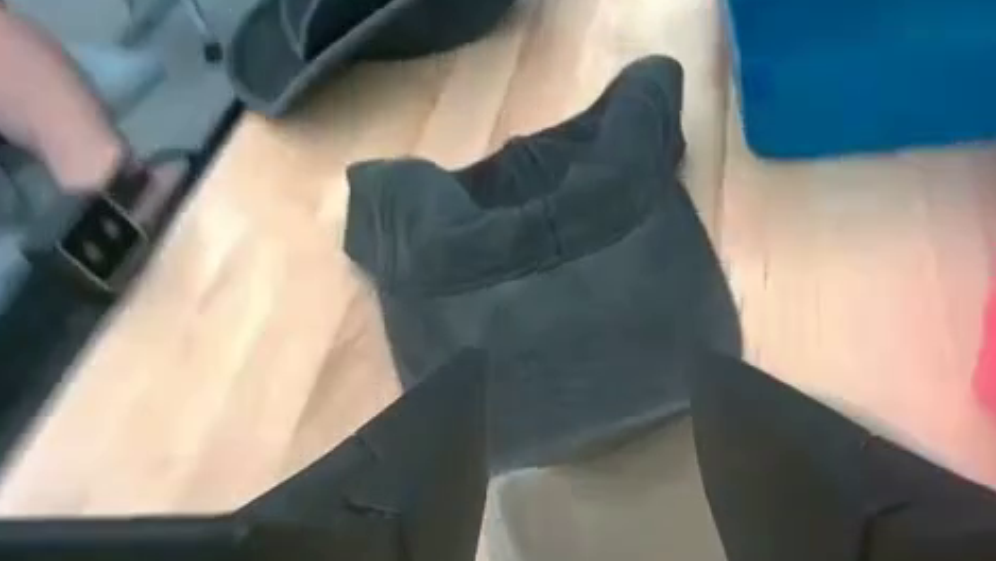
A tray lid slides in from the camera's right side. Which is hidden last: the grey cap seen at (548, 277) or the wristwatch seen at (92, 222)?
the wristwatch
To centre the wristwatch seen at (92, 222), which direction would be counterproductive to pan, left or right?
right
